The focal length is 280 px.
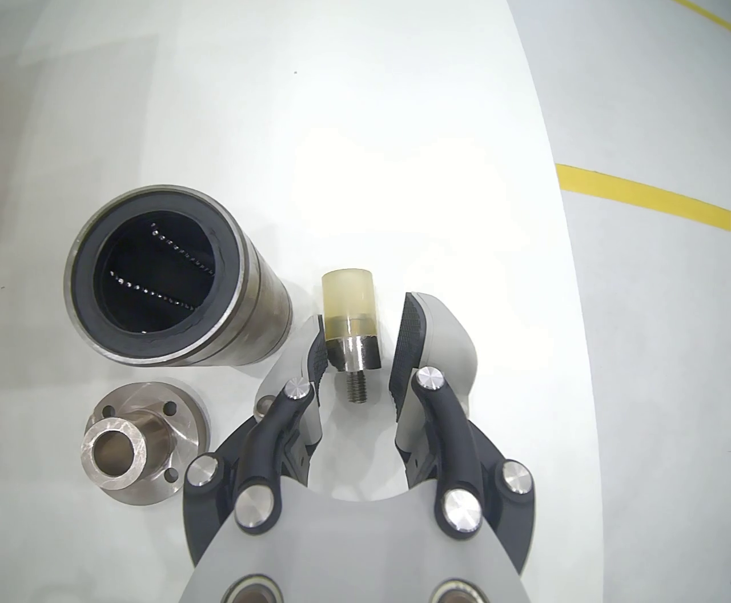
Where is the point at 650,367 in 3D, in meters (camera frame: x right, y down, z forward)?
(0.801, 0.183, 0.754)

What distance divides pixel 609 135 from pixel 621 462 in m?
1.091

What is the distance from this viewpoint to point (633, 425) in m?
0.713

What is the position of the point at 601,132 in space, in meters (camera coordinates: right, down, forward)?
(0.860, -0.625, 0.963)

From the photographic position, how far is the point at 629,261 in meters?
0.848

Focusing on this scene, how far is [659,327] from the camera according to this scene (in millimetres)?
796

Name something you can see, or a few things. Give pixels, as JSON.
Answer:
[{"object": "flanged bushing", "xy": [133, 451]}, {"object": "yellowish rubber cap", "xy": [348, 319]}, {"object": "steel linear bearing", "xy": [172, 280]}]

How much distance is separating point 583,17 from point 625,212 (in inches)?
40.63

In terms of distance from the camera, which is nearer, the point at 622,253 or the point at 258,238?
the point at 258,238

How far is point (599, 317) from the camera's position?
31.06 inches

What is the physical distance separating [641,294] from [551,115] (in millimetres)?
688

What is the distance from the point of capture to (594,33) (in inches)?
43.14

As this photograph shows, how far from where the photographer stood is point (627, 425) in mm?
711

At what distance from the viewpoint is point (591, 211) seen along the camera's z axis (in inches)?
34.76

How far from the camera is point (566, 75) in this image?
39.92 inches

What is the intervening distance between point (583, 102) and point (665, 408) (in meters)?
1.085
